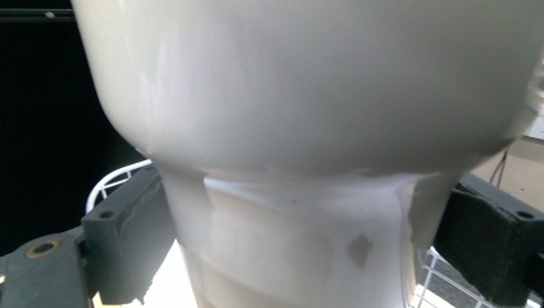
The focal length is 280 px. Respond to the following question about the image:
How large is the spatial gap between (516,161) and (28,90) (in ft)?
6.358

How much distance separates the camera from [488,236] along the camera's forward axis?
68mm

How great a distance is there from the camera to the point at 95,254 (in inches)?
2.52

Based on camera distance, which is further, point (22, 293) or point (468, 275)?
point (468, 275)

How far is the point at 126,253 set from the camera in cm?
6.5

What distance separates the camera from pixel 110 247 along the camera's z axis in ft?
0.207

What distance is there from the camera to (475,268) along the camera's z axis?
0.234 ft

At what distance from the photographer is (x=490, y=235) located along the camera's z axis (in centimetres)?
6.7

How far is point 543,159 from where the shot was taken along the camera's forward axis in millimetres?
1148

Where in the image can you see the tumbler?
(302, 128)

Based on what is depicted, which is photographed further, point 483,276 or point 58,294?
point 483,276

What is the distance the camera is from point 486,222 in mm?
68

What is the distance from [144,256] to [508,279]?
8.9cm

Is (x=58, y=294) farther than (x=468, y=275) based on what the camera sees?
No

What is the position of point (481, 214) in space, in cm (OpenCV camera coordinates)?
(5.2, 1.5, 6.9)

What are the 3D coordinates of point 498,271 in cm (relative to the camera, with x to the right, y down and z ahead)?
(5.4, 2.8, 6.6)

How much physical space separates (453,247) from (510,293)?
0.015m
